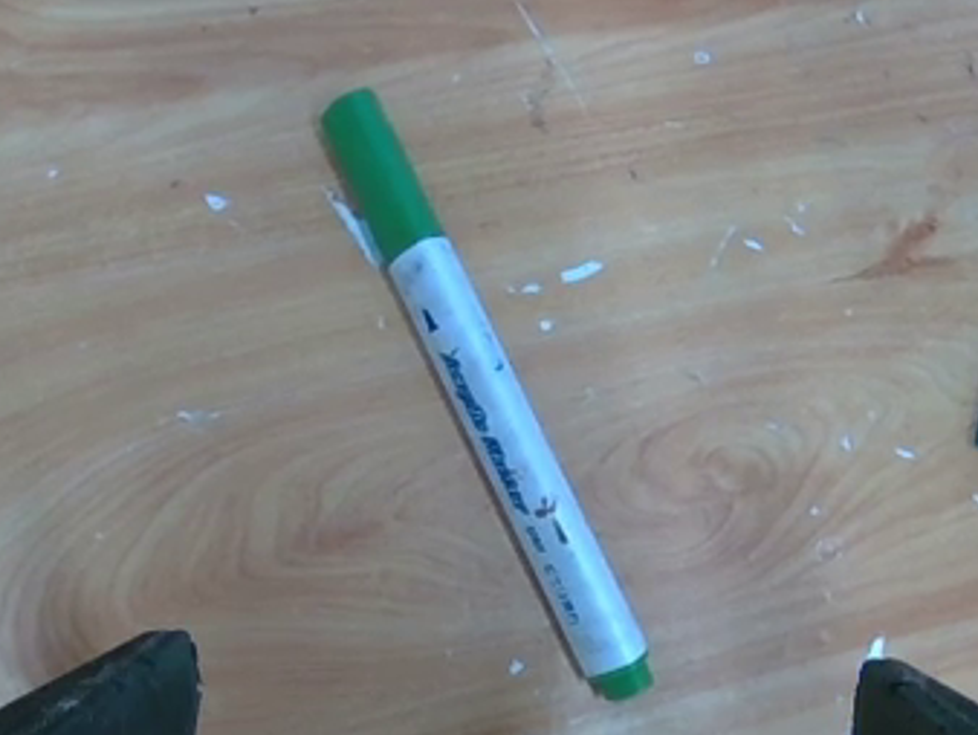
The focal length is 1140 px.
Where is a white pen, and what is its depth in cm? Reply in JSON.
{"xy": [507, 429], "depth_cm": 20.8}
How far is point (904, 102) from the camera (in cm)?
24.5
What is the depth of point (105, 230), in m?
0.202
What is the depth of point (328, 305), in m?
0.211
